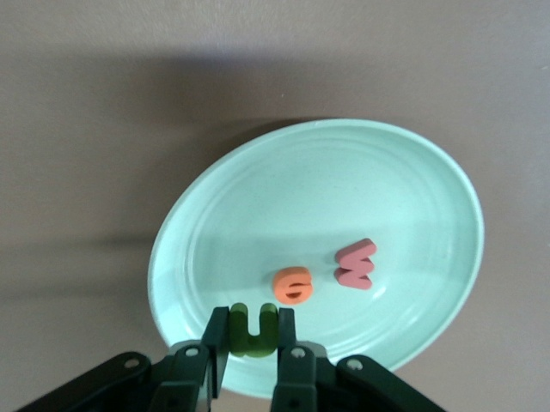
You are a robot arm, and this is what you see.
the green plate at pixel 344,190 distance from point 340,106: 1.9 inches.
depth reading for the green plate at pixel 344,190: 7.7 inches.
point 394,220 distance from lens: 8.3 inches.
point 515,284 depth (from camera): 10.1 inches.
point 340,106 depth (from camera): 7.0 inches.
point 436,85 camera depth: 7.2 inches.
